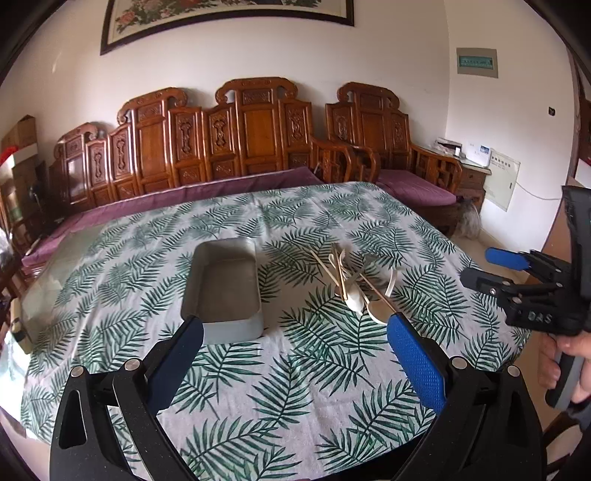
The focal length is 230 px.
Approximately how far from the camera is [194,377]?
26.0cm

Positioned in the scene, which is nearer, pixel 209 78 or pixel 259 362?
pixel 259 362

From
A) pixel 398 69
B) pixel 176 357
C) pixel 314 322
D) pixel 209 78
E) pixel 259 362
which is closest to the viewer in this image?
pixel 176 357

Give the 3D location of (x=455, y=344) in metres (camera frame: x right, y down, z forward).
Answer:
(0.268, 0.154, 0.288)

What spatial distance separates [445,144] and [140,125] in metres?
2.307

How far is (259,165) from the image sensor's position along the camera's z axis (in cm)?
134.3

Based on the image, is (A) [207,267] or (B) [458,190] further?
(B) [458,190]

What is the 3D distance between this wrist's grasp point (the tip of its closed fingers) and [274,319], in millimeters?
236

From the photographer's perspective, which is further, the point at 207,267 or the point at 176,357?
the point at 207,267

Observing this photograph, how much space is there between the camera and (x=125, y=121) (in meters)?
0.994

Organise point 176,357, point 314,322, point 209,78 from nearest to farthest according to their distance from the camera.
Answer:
point 176,357 < point 314,322 < point 209,78

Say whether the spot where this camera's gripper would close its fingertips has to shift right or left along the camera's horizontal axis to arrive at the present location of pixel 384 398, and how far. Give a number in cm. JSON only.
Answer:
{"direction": "right", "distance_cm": 11.8}

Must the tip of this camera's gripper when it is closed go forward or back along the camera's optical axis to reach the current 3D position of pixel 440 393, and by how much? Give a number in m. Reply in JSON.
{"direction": "back", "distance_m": 0.073}

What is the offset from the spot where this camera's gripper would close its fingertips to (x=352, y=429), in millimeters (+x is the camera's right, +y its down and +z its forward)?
(69, 178, 76)

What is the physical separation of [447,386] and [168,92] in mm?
1638

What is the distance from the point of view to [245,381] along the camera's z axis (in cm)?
26.4

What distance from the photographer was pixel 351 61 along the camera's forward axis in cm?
115.6

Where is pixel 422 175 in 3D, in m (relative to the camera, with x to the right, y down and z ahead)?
(0.934, -0.559, 1.415)

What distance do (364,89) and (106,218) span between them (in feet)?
6.100

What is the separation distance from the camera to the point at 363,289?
404 millimetres

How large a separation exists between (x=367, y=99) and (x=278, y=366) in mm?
1693

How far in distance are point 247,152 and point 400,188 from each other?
3.027ft

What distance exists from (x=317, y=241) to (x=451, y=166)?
1231 millimetres

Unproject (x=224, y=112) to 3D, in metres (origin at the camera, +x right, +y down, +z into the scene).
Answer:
(-0.441, -0.861, 1.170)

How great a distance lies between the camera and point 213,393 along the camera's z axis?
0.245 metres

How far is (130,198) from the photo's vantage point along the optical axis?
1194 millimetres

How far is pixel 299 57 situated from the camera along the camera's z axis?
1.093 meters
